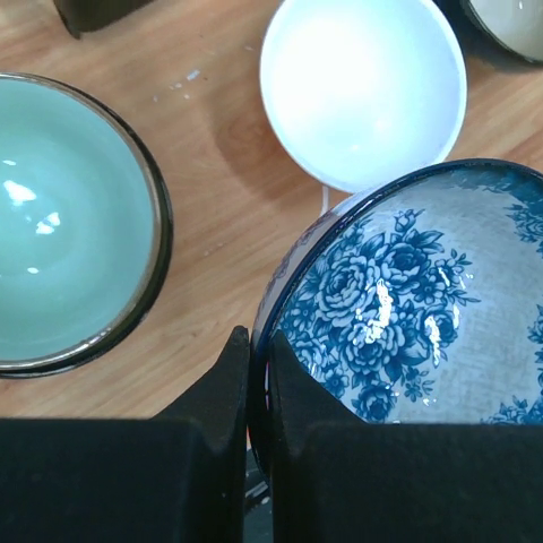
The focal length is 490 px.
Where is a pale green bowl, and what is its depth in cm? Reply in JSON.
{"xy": [5, 226], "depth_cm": 22.7}
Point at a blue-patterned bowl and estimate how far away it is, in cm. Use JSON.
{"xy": [431, 299], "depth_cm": 18.1}
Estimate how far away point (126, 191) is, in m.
0.215
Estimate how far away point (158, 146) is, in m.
0.282
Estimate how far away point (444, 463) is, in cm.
3.3
